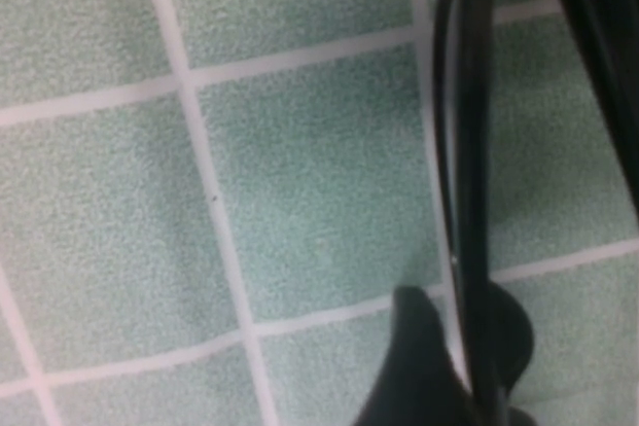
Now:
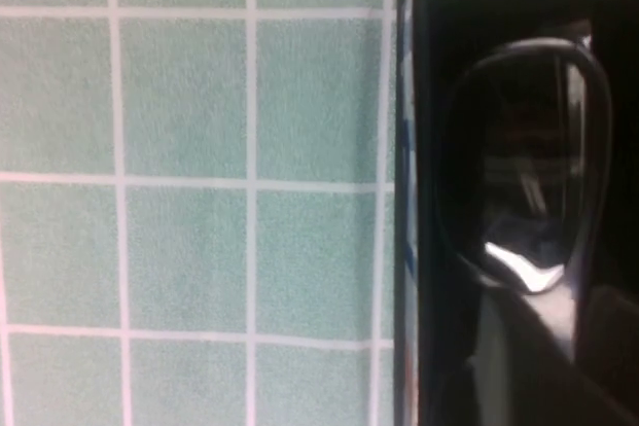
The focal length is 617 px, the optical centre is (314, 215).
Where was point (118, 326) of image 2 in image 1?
out of view
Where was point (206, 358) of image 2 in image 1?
out of view
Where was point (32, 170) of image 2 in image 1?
out of view
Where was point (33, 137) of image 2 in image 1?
out of view
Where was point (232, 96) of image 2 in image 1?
out of view
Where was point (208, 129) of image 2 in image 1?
out of view
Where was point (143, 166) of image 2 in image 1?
out of view
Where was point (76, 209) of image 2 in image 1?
out of view
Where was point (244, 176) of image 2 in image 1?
out of view
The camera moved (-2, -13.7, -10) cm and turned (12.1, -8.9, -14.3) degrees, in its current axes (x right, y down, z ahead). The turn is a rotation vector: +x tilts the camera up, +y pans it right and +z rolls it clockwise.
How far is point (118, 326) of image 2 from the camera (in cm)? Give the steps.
Match in image 1: out of view, so can't triangulate
Estimated depth ≈ 19.7 cm
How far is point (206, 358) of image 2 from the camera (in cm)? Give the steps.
Match in image 1: out of view, so can't triangulate
Estimated depth ≈ 19.6 cm
